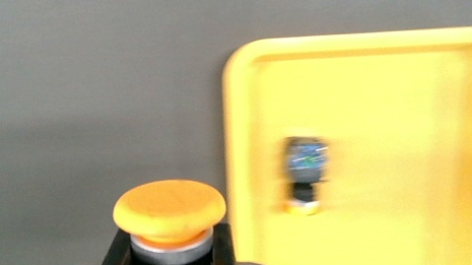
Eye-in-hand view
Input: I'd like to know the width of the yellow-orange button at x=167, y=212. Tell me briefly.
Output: My estimate is 3.7 cm.
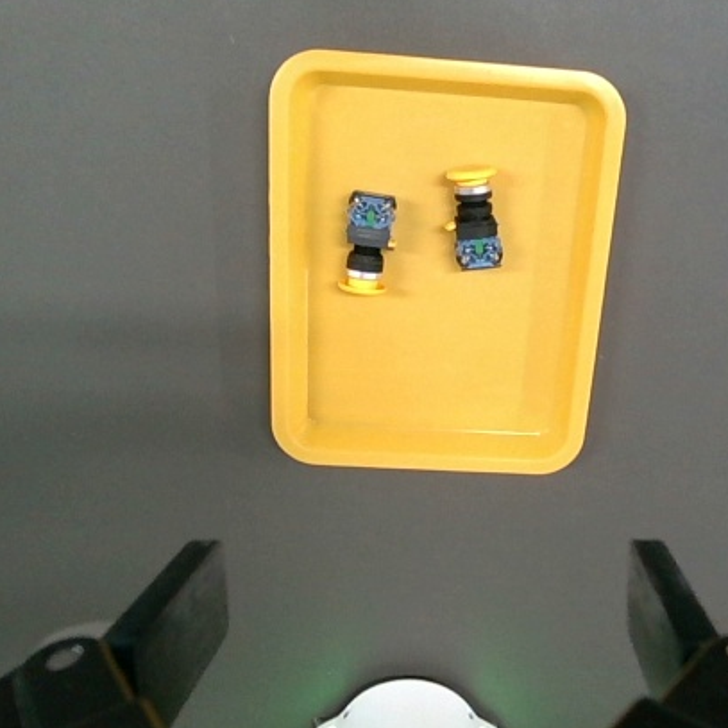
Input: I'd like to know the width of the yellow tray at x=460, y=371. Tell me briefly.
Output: My estimate is 26.4 cm.
